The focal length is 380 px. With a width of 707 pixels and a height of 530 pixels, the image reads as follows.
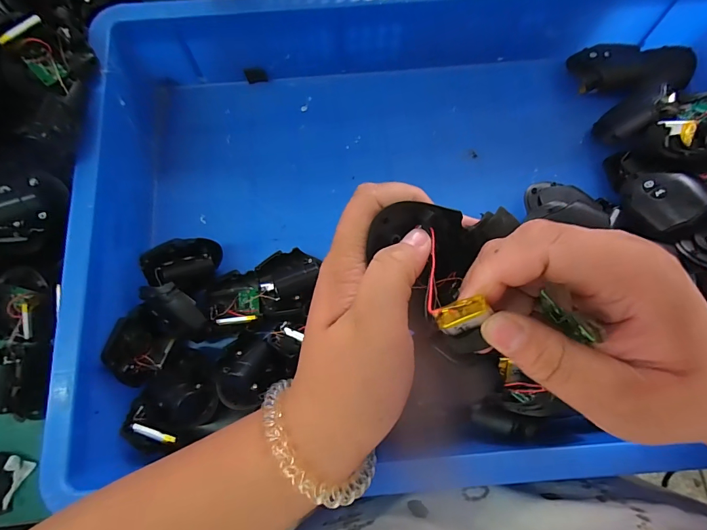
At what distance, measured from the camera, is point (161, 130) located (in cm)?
36.5

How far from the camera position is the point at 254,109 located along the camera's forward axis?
0.376 metres

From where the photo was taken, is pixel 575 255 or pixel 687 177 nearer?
pixel 575 255

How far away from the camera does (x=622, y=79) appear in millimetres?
348

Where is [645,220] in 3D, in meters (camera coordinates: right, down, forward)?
(0.232, -0.036, 0.303)

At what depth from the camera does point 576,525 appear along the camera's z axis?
21.2 centimetres

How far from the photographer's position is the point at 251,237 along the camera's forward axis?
349mm

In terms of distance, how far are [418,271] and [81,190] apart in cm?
25.8

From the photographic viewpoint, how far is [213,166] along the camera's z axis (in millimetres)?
362

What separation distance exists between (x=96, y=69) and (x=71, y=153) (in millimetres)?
73

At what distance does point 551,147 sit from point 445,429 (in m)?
0.274

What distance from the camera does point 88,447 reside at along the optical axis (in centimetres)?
24.7

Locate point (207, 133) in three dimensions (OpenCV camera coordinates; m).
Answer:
(-0.141, -0.127, 0.367)

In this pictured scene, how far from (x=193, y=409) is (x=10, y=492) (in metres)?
0.173

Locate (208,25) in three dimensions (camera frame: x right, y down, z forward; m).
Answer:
(-0.125, -0.206, 0.328)

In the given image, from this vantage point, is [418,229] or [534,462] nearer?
[418,229]

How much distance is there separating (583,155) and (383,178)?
185 millimetres

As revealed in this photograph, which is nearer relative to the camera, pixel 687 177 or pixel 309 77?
pixel 687 177

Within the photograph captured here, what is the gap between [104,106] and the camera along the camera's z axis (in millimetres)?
297

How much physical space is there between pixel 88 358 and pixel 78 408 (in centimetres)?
3.2

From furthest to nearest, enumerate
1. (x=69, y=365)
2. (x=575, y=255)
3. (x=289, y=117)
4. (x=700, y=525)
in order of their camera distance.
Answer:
(x=289, y=117) → (x=69, y=365) → (x=700, y=525) → (x=575, y=255)

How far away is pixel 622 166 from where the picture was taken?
13.37 inches

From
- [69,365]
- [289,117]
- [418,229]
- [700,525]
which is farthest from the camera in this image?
[289,117]
